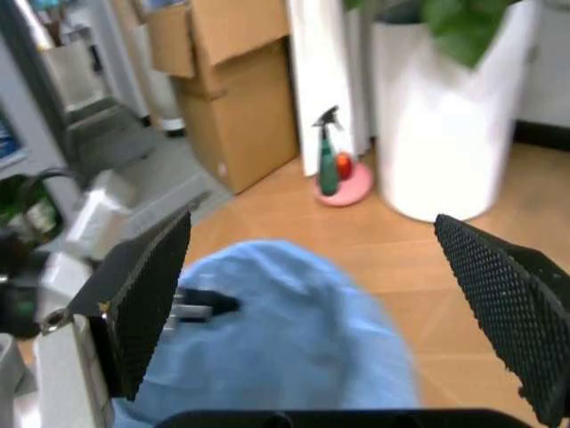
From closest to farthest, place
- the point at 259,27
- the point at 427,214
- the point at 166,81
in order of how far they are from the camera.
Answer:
the point at 427,214 < the point at 259,27 < the point at 166,81

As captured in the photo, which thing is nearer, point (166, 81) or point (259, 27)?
point (259, 27)

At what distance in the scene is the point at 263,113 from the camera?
114.4 cm

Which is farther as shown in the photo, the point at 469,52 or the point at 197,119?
the point at 197,119

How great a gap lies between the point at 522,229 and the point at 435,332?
1.226ft

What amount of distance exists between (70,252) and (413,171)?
80.5 cm

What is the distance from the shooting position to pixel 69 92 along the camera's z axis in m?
2.757

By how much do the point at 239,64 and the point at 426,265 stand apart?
784 millimetres

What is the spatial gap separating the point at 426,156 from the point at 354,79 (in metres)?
0.382

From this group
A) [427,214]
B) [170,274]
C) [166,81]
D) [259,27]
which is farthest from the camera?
[166,81]

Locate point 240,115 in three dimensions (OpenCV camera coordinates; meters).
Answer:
(-0.155, -0.284, 1.089)

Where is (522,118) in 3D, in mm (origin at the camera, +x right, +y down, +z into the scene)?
(852, -259, 1001)

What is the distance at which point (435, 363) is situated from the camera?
57.6 centimetres

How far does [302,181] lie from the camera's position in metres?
1.162

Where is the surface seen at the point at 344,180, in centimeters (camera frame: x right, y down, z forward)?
(23.5, -9.9, 107.3)

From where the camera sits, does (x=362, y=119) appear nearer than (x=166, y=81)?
Yes

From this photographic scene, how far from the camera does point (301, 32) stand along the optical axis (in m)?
0.971

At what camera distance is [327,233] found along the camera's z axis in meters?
0.915

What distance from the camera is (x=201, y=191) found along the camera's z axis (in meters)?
1.201

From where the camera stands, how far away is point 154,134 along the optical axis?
1.956 metres

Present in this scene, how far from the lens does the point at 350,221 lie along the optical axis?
36.64 inches

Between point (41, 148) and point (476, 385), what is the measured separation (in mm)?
1169

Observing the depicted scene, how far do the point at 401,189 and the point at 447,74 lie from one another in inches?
10.86
